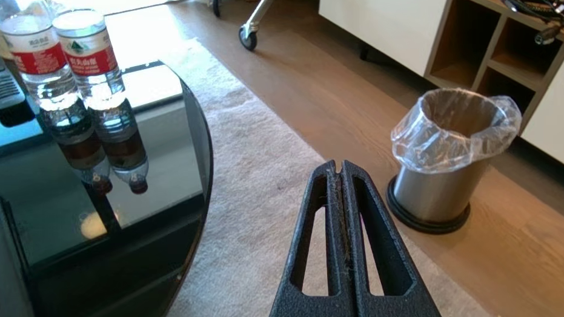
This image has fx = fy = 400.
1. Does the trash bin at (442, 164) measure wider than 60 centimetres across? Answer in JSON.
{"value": false}
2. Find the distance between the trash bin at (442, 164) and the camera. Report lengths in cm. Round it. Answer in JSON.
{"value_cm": 80}
